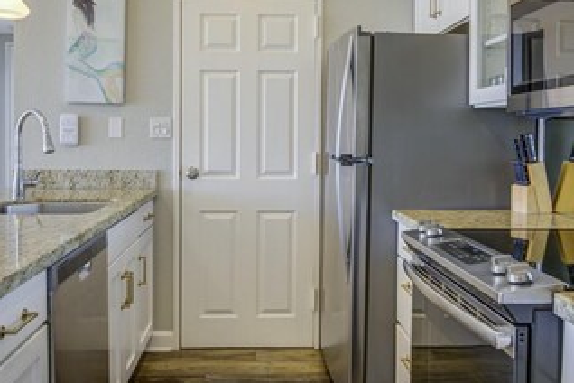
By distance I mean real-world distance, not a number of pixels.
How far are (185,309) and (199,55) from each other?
1428 millimetres

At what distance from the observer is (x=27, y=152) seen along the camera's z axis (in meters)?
2.99

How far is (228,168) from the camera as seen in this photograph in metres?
3.04

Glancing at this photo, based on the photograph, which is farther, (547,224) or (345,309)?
(345,309)

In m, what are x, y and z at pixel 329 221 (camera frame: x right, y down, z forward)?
(0.22, 0.14, 2.86)

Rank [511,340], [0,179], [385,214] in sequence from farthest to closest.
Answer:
[0,179], [385,214], [511,340]

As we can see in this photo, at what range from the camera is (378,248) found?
233 cm

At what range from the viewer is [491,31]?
2133 millimetres

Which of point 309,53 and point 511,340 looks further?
point 309,53

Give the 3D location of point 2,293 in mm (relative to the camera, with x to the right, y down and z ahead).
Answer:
(-596, 208, 1152)

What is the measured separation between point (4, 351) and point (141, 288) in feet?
5.22

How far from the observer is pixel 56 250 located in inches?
57.7

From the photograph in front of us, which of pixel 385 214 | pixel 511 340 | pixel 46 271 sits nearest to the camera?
pixel 511 340

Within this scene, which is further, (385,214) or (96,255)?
(385,214)

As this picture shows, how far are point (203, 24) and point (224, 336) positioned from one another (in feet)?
5.75

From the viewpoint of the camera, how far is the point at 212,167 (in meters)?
3.04

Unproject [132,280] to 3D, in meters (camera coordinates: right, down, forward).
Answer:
(-0.71, 0.40, 2.54)

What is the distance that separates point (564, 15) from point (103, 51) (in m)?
2.29

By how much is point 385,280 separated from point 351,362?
1.27 feet

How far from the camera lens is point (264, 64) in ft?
9.74

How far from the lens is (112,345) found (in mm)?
2240

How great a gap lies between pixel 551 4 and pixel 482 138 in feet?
2.70

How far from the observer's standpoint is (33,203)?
2480 millimetres
